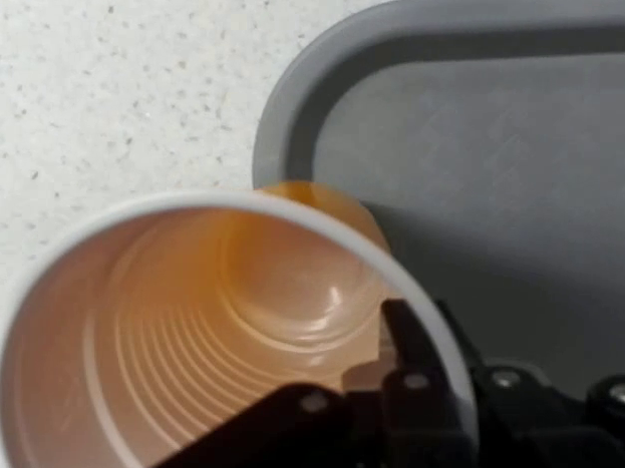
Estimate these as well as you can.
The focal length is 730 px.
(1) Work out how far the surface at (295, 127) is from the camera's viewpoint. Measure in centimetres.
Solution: 25.5
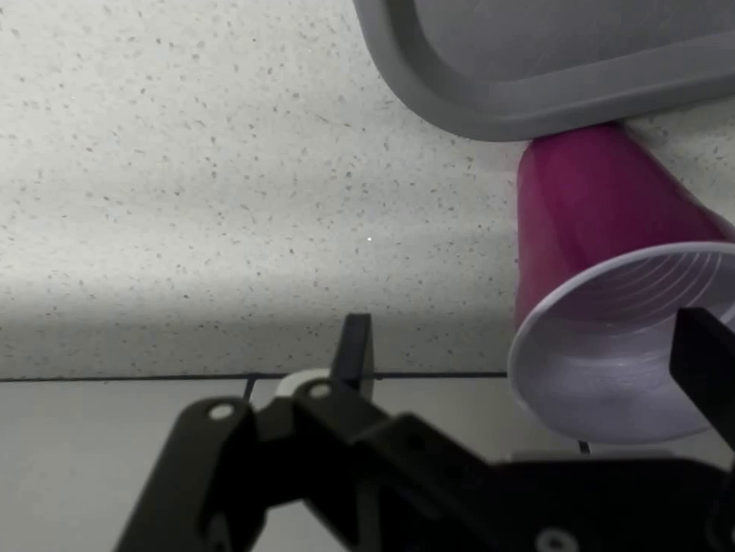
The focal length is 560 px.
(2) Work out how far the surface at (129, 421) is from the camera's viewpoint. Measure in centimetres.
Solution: 36.2
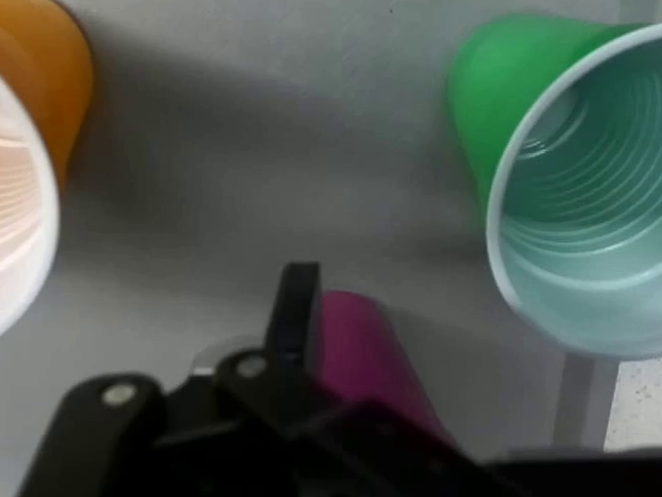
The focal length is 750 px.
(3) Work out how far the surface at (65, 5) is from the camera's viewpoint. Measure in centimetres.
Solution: 26.3
